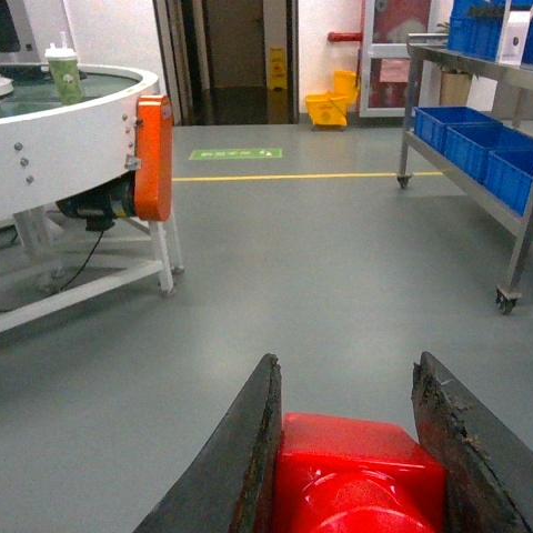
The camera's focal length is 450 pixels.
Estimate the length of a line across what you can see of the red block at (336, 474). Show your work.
Physical span: about 3.1 cm
Endpoints: (276, 472), (444, 480)
Apparent span = sqrt((444 - 276)^2 + (480 - 472)^2) = 168 px
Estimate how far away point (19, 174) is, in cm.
118.9
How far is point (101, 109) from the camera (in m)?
1.364
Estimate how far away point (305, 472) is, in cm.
7.8
